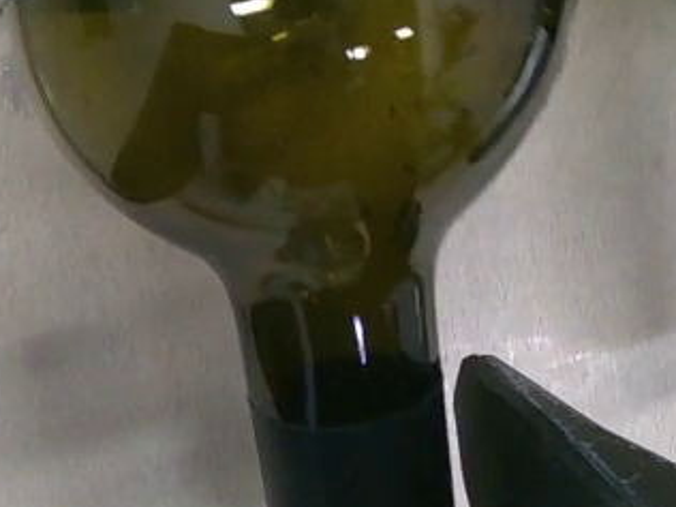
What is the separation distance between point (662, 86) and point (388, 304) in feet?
0.339

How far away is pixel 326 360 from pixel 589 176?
3.71 inches

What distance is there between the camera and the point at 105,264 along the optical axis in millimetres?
170

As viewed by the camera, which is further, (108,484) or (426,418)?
(108,484)

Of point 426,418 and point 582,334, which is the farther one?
point 582,334

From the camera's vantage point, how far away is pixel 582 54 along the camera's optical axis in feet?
0.617

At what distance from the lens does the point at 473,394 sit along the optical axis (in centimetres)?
13.8

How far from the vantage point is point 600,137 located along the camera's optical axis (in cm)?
19.2

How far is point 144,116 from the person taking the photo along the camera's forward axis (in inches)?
3.99

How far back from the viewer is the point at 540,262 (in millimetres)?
194

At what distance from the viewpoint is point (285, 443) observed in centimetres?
12.7

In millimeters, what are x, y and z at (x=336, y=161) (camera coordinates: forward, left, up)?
(104, 0, 10)

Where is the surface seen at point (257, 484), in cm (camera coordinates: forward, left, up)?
(18.6, 1.6, -4.6)

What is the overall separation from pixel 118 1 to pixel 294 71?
0.065 ft

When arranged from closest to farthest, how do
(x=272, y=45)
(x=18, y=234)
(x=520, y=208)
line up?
(x=272, y=45) → (x=18, y=234) → (x=520, y=208)

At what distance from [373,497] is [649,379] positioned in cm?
10.2

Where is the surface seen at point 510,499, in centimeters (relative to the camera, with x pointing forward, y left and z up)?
(11.8, -2.1, -3.1)

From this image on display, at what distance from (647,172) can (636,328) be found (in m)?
0.033

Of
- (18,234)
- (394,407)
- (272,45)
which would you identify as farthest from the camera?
(18,234)

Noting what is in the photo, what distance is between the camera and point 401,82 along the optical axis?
0.103m

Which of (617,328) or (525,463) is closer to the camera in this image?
(525,463)

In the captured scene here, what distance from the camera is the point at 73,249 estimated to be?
0.168 meters
